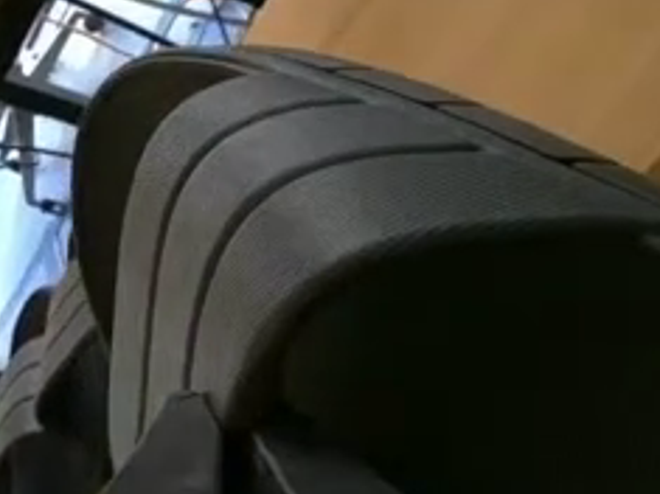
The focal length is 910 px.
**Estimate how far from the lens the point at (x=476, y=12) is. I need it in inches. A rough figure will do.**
13 inches

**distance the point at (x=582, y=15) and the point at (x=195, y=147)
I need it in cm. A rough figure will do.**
18 centimeters

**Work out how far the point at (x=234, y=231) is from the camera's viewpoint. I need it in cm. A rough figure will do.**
12 centimeters

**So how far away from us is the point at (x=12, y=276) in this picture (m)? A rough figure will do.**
3.04 meters

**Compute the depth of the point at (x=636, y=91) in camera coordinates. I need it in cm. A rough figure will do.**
27 centimeters

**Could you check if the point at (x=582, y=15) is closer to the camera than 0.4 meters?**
yes

